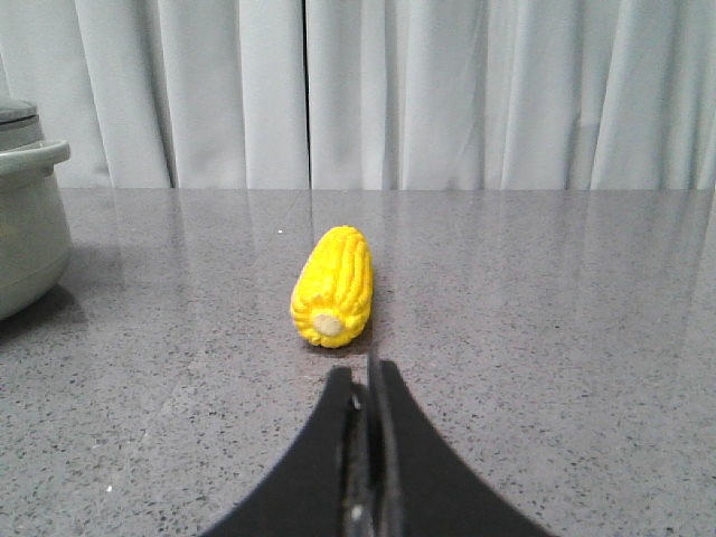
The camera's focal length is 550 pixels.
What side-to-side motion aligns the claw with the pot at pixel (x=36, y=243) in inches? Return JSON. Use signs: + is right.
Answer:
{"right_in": -8.8}
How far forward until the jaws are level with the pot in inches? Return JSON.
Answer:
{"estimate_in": 10.3}
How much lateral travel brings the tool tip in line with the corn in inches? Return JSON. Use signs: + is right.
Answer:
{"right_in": -0.7}
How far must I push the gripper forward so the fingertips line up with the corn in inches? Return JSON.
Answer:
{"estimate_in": 8.2}
